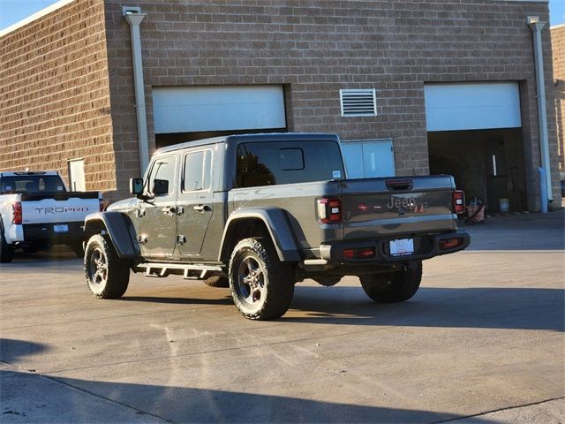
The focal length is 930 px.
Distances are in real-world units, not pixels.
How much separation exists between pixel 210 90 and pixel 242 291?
15084 mm

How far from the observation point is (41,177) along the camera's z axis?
853 inches

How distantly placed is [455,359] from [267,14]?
18.8m

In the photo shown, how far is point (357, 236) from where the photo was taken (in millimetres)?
9453

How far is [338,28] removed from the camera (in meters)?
26.2

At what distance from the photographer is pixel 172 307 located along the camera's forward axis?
11.5 metres

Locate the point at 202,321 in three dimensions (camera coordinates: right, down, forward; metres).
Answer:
(-0.88, 1.21, 10.25)

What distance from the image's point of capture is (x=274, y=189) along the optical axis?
32.4 feet

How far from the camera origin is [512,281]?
12.5 meters

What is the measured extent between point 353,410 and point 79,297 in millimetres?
7495

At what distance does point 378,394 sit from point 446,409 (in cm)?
60

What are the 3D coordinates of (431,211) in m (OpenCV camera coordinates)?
(1.61, 0.00, 10.04)

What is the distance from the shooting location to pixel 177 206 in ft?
37.2

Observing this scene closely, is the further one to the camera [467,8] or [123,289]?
[467,8]

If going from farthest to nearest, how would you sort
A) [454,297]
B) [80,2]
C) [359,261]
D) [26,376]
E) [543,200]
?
[543,200]
[80,2]
[454,297]
[359,261]
[26,376]

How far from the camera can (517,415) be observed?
5.98 m

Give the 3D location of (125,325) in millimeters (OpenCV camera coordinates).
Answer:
(-1716, 1242, 10141)

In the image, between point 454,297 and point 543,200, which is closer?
point 454,297

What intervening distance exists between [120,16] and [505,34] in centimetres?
1247

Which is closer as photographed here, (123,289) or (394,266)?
(394,266)

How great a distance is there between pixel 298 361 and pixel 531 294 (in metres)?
4.42

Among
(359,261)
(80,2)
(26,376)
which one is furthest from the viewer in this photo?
(80,2)

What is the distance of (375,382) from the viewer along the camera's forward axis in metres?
6.94
